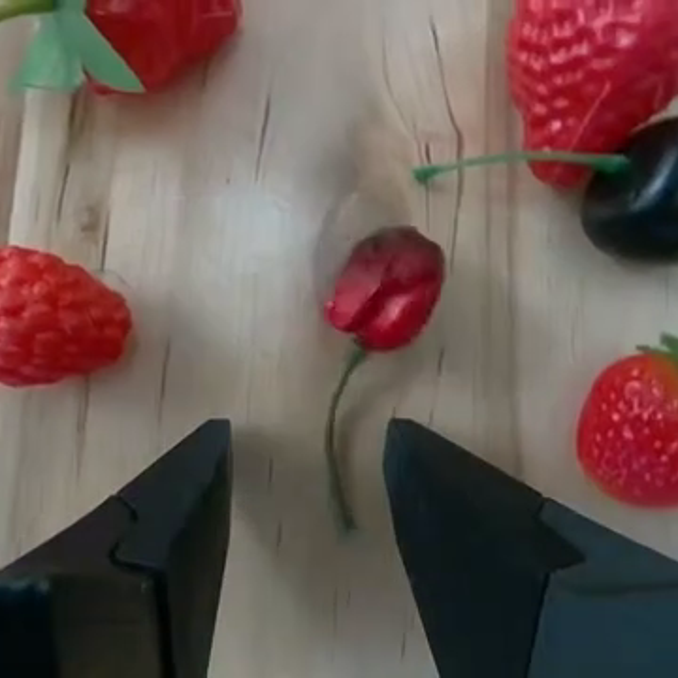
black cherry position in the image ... <667, 189>
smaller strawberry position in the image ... <661, 424>
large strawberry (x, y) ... <603, 66>
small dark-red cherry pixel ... <385, 287>
